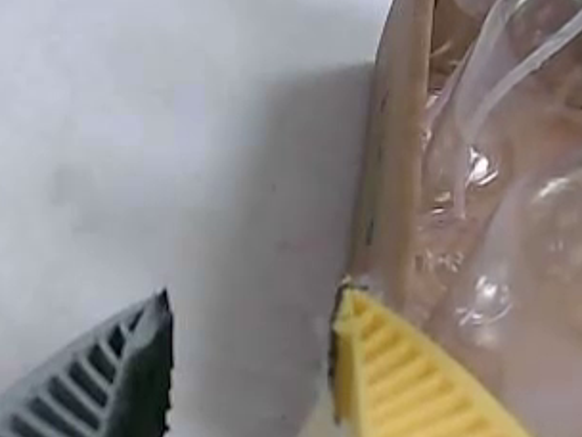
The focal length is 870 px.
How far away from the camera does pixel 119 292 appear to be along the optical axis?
20.2cm

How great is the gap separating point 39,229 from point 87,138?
0.095ft

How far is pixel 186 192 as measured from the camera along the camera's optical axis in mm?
218

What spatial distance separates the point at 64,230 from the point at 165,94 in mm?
50

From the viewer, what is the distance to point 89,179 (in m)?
0.21

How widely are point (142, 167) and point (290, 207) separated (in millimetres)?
39

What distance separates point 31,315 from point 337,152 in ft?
0.31

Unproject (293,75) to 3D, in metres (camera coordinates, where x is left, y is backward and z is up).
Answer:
(-0.001, -0.248, 0.041)

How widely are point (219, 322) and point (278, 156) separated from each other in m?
0.05

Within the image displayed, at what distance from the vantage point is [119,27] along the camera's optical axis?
9.47 inches

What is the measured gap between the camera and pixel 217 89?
23.9 cm

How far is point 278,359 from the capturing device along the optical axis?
200 millimetres

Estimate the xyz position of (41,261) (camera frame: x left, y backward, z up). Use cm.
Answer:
(5.8, -19.9, -1.0)

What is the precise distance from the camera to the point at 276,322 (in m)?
0.20

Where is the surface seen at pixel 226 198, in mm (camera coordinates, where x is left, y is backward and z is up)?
(16, -218, 5)

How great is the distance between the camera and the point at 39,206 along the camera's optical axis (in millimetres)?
207

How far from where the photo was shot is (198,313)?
0.665 feet
